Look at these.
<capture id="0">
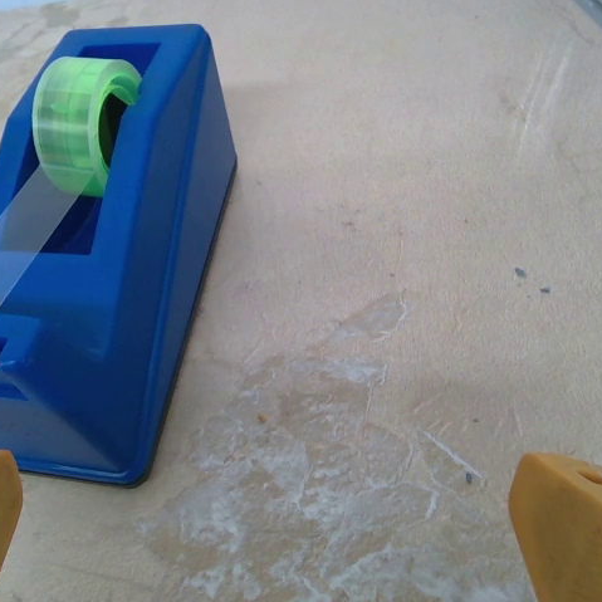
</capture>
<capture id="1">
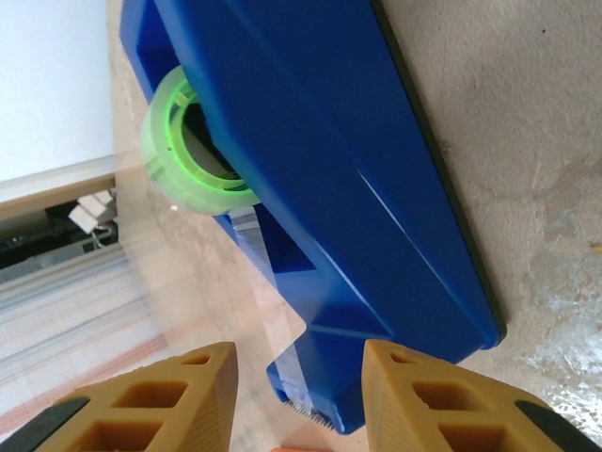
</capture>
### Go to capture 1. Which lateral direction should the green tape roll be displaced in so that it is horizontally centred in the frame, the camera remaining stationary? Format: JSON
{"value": "right"}

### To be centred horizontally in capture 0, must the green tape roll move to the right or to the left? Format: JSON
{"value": "right"}

